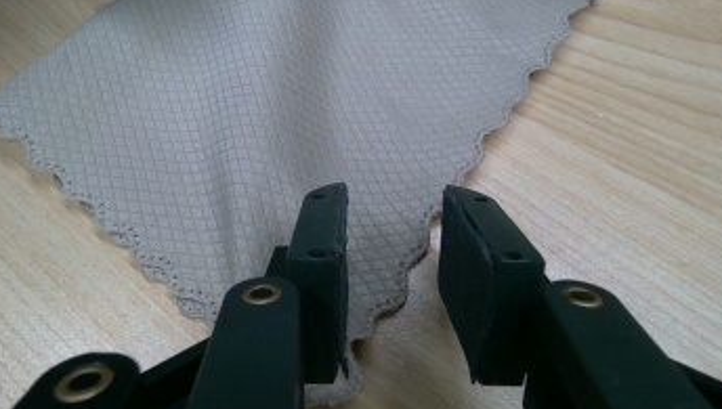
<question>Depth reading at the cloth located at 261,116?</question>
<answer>0.116 m</answer>
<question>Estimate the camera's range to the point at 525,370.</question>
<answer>0.073 m</answer>
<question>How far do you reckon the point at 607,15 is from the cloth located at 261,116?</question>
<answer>0.123 m</answer>
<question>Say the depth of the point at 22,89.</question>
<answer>0.129 m</answer>
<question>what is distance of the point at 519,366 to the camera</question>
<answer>0.073 m</answer>
